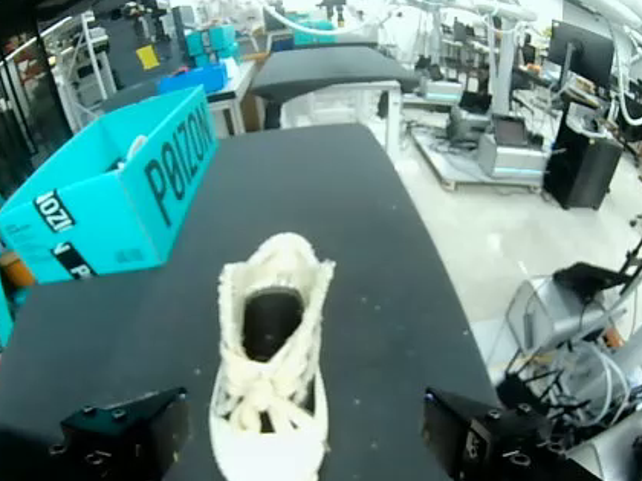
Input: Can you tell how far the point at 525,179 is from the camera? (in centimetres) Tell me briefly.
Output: 174.0 centimeters from the camera.
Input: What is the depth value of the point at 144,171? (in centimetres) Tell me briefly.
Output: Approximately 37.2 centimeters.
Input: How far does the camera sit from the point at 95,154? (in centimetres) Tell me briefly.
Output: The point at 95,154 sits about 59.2 centimeters away.
